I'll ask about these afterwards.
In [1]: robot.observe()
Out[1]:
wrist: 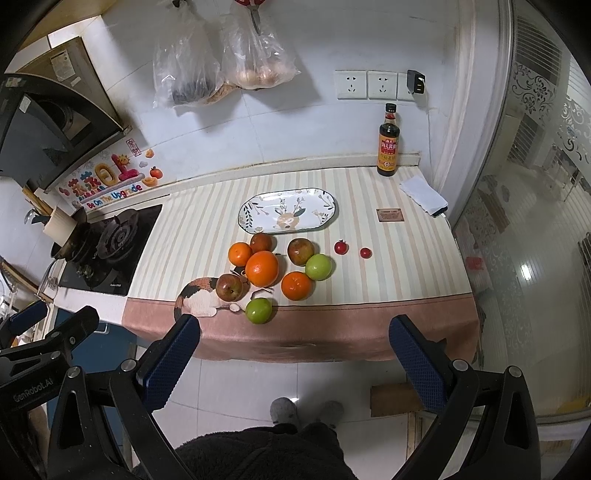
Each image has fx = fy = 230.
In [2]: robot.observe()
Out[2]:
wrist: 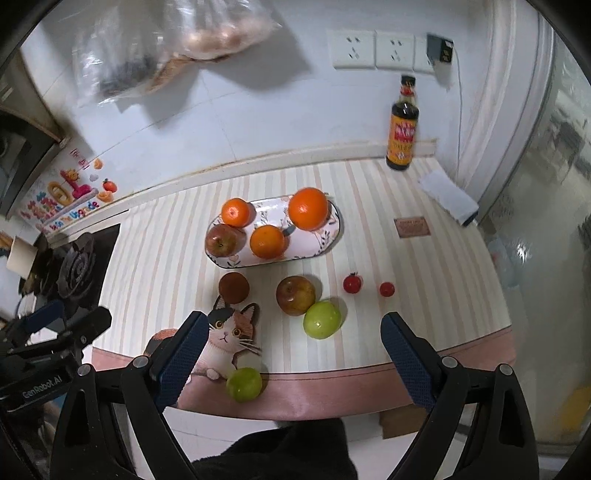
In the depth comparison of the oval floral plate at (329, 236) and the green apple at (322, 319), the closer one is the green apple.
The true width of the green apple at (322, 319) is 59 millimeters.
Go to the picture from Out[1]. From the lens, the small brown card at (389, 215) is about 592 millimeters away.
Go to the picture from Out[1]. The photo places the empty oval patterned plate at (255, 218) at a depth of 653 millimeters.
